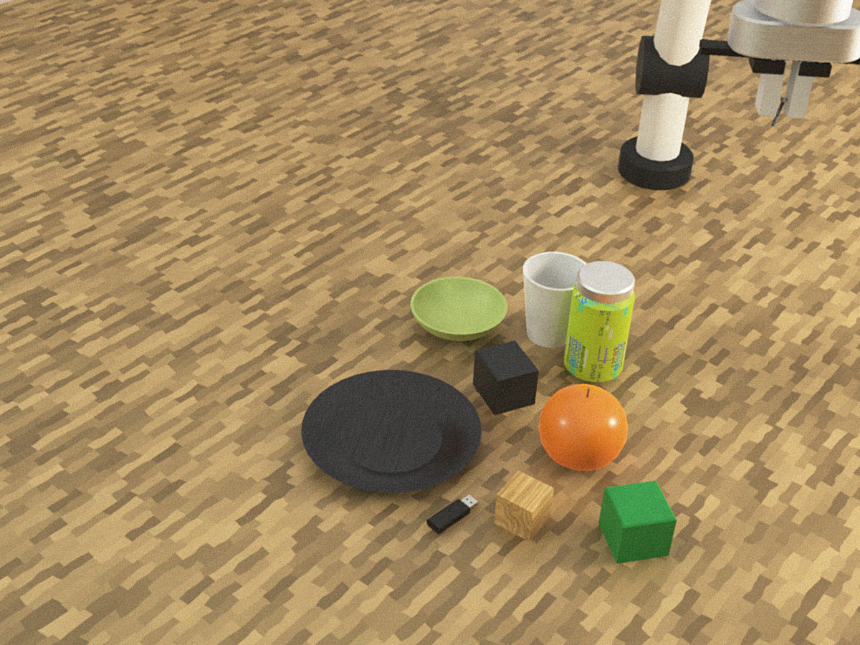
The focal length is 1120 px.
Query: How much is the distance from the block near [505, 377] to the bowl near [459, 308]?
1: 12 cm
2: 18 cm
Result: 2
Query: Report the depth value at the cube near [523, 505].
1: 183 cm
2: 52 cm
3: 28 cm
4: 98 cm
Result: 4
Query: Range to the bowl near [459, 308]?
1: 126 cm
2: 357 cm
3: 212 cm
Result: 1
